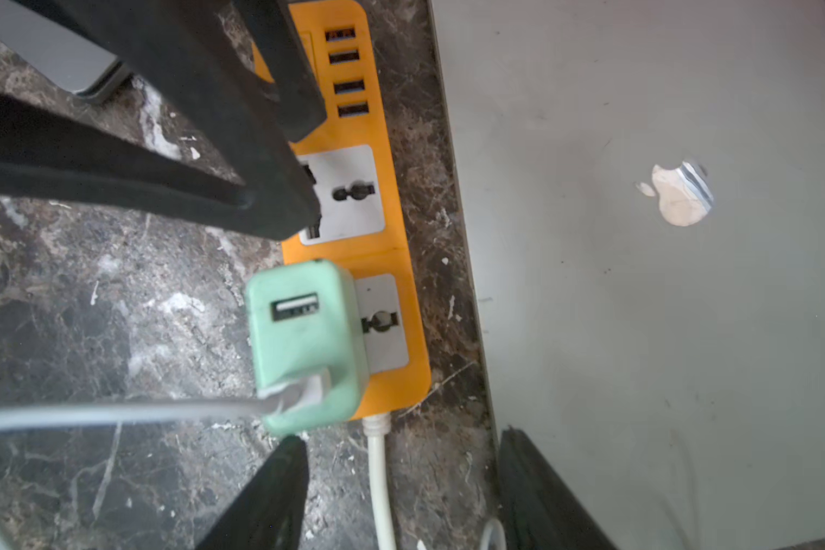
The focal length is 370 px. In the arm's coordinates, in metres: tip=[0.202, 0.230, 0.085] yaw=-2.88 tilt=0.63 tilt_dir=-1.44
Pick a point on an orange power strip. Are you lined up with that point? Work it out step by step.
Orange power strip: pixel (392, 389)
Going straight down, the gripper lands at: (394, 406)
Gap right in the picture ≈ -0.002 m
Gap up in the picture ≈ 0.006 m
Picture right, in the arm's axes = (cos(yaw), sin(yaw)) = (cos(-2.88), sin(-2.88)) = (-0.966, -0.259)
Picture up, in the arm's axes = (-sin(yaw), cos(yaw)) = (0.259, -0.966)
Move = gap right × picture right + gap up × picture up = -0.002 × (-0.966, -0.259) + 0.006 × (0.259, -0.966) = (0.003, -0.005) m
Target = tip + move = (0.202, 0.230) + (0.003, -0.005) = (0.205, 0.225) m
Length of the move = √(0.003² + (-0.005)²) = 0.006 m
Lined up (within 0.02 m)? 0.006 < 0.02, so yes
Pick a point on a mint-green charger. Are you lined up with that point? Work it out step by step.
Mint-green charger: pixel (305, 337)
Going straight down, the gripper lands at: (394, 406)
Gap right in the picture ≈ -0.027 m
Gap up in the picture ≈ 0.027 m
Picture right, in the arm's axes = (cos(yaw), sin(yaw)) = (cos(-2.88), sin(-2.88)) = (-0.966, -0.259)
Picture up, in the arm's axes = (-sin(yaw), cos(yaw)) = (0.259, -0.966)
Move = gap right × picture right + gap up × picture up = -0.027 × (-0.966, -0.259) + 0.027 × (0.259, -0.966) = (0.033, -0.019) m
Target = tip + move = (0.202, 0.230) + (0.033, -0.019) = (0.235, 0.211) m
Length of the move = √(0.033² + (-0.019)²) = 0.038 m
Lined up (within 0.02 m)? 0.038 ≥ 0.02, so no
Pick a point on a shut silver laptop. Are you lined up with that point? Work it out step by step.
Shut silver laptop: pixel (674, 315)
Going straight down, the gripper lands at: (394, 406)
Gap right in the picture ≈ 0.129 m
Gap up in the picture ≈ 0.031 m
Picture right, in the arm's axes = (cos(yaw), sin(yaw)) = (cos(-2.88), sin(-2.88)) = (-0.966, -0.259)
Picture up, in the arm's axes = (-sin(yaw), cos(yaw)) = (0.259, -0.966)
Move = gap right × picture right + gap up × picture up = 0.129 × (-0.966, -0.259) + 0.031 × (0.259, -0.966) = (-0.117, -0.063) m
Target = tip + move = (0.202, 0.230) + (-0.117, -0.063) = (0.085, 0.167) m
Length of the move = √((-0.117)² + (-0.063)²) = 0.133 m
Lined up (within 0.02 m)? 0.133 ≥ 0.02, so no
